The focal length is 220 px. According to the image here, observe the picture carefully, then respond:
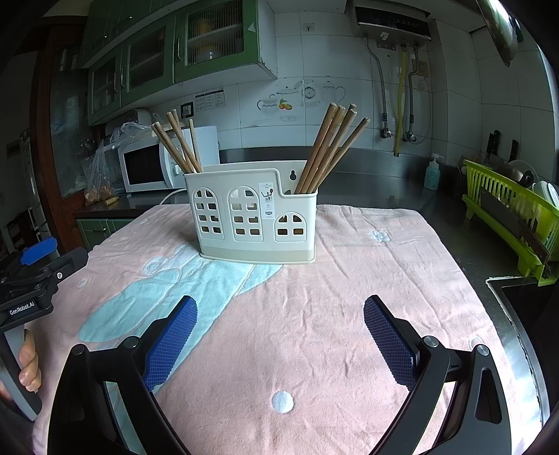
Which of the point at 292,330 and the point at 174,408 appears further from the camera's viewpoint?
the point at 292,330

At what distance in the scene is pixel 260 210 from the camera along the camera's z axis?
0.292 m

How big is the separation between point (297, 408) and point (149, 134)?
1.057 m

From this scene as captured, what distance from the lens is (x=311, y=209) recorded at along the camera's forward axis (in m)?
0.288

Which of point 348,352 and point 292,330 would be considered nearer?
point 348,352

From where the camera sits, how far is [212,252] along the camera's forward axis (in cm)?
34.5

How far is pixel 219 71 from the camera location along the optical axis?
617 mm

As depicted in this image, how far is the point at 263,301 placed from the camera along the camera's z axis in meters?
0.260

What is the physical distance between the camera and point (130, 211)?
2.333 feet

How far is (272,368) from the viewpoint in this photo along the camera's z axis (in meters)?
0.178

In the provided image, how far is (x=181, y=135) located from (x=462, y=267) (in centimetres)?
53.6

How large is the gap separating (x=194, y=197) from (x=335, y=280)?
0.239 metres

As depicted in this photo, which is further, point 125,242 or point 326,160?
point 125,242

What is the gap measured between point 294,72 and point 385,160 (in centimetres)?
61.7

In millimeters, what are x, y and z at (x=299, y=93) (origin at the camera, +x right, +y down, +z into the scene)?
(99, -690, 859)

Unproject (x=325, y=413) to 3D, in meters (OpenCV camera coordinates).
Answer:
(0.039, 0.147, 0.133)

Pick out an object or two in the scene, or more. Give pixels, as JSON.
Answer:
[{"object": "green dish rack", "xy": [514, 214]}]

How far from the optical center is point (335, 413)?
0.433 feet
